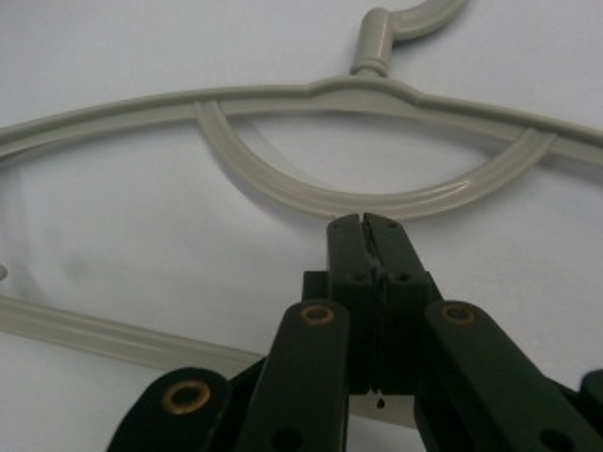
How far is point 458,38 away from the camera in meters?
0.149

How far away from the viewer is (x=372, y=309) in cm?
7.7

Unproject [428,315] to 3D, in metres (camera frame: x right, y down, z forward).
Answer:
(0.022, 0.016, 0.071)

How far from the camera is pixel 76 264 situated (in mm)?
164

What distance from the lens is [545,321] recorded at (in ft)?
0.409

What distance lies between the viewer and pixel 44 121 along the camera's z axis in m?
0.170

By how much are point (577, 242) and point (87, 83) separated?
0.200m

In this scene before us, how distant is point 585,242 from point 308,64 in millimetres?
117

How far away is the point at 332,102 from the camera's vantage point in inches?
5.77

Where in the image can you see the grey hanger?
[372, 193]

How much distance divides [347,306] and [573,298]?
9.1 centimetres

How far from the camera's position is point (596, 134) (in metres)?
0.121

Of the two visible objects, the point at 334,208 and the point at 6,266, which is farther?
the point at 6,266

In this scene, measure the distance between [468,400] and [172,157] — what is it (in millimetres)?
142

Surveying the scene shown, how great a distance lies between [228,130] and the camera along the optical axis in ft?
0.500

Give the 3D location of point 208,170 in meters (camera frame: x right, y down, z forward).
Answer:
(-0.035, -0.021, 0.160)

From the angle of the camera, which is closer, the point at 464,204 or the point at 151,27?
the point at 464,204
